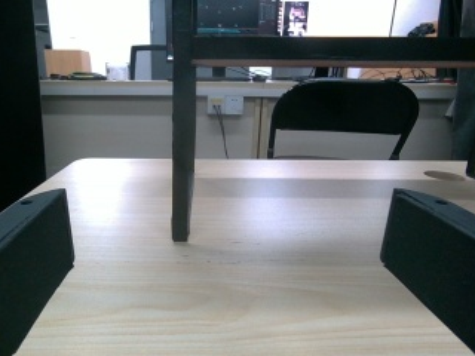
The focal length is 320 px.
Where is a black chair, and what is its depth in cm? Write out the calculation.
Location: (343, 119)
Edges: (272, 118), (416, 119)
Span in the image = √((416 - 272)² + (119 - 118)²) = 144 px
Real span ≈ 42.2 cm
Depth = focal length × real span / span in the image = 320 × 42.2 / 144 = 93.8 cm
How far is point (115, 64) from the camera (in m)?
1.620
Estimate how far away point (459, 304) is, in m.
0.072
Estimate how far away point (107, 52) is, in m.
3.499
